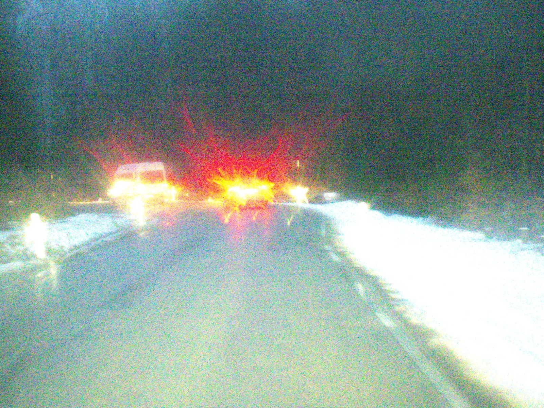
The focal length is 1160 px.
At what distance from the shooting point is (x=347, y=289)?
1622 cm

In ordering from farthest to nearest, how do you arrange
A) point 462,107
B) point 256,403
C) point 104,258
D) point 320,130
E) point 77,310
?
point 320,130 > point 462,107 > point 104,258 > point 77,310 > point 256,403

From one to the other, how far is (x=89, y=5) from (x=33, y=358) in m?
45.5

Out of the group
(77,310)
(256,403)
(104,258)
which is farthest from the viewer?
(104,258)

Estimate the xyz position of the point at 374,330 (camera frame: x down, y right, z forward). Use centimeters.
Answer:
(126, 103, 1168)

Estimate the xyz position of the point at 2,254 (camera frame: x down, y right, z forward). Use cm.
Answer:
(104, -557, 2399)

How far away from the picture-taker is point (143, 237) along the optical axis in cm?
4005

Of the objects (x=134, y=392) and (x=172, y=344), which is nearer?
(x=134, y=392)

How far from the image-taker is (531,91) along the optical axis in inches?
1099

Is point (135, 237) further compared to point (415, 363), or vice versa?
point (135, 237)

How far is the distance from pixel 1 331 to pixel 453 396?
574 cm

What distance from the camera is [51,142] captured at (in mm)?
50860

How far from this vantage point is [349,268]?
20127 millimetres

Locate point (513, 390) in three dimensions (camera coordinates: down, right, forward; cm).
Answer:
(137, 179, 864)

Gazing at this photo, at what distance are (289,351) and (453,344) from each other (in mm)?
1711

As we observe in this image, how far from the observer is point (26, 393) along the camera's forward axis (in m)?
8.28

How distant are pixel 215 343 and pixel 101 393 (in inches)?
105

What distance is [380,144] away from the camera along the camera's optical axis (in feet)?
199

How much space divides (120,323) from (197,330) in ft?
3.93

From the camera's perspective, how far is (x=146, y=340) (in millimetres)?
10951

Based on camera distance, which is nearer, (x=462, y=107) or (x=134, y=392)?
(x=134, y=392)

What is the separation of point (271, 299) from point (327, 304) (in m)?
1.03

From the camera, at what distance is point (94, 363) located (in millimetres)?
9704
